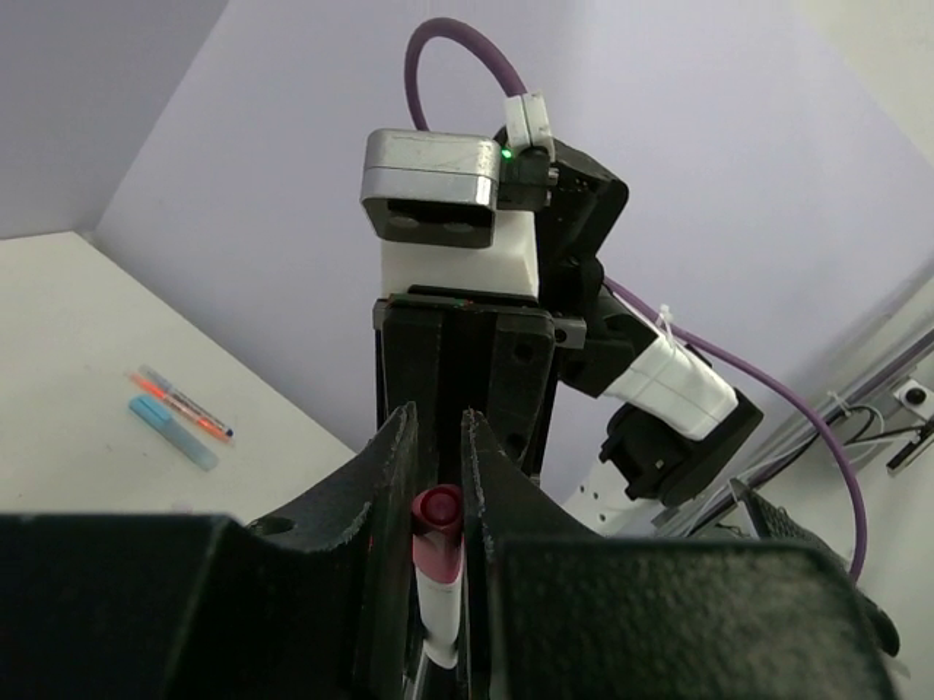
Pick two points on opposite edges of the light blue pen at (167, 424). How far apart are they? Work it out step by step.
Physical span ≈ 11.8 cm
Endpoints: (135, 397), (215, 464)
Apparent span = √((215 − 135)² + (464 − 397)²) = 104 px
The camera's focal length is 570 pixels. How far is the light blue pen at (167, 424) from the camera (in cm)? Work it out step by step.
Depth = focal length × physical span ÷ apparent span = 570 × 11.8 ÷ 104 = 64.7 cm
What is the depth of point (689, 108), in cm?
77.2
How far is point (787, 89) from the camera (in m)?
0.76
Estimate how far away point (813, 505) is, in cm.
98.9
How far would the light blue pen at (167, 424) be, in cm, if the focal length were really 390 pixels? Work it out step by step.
Depth = focal length × physical span ÷ apparent span = 390 × 11.8 ÷ 104 = 44.2 cm
